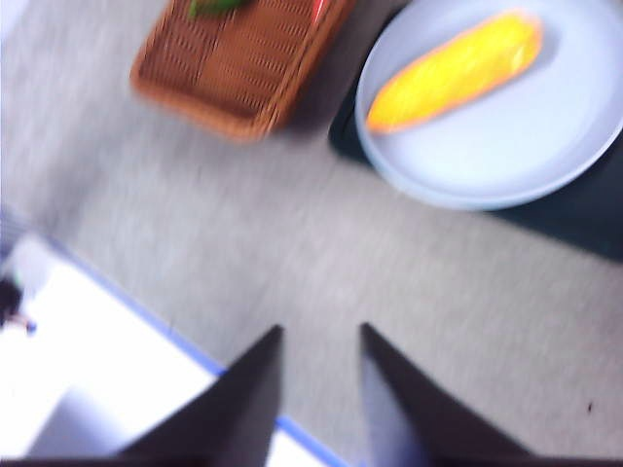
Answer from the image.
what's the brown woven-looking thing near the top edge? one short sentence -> It's a brown basket, partly cut off by the top of the frame.
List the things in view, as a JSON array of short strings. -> ["yellow-orange corn-shaped object", "pale grey-blue round dish", "dark stand or burner under the dish", "brown basket", "green item in the basket", "red item in the basket", "grey surface", "white object with a blue edge", "dark gripper fingers"]
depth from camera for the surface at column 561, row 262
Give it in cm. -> approximately 31.0cm
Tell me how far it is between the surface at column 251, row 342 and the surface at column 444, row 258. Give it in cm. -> approximately 18.1cm
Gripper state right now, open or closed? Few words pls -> Slightly open
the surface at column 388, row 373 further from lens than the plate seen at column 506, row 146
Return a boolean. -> false
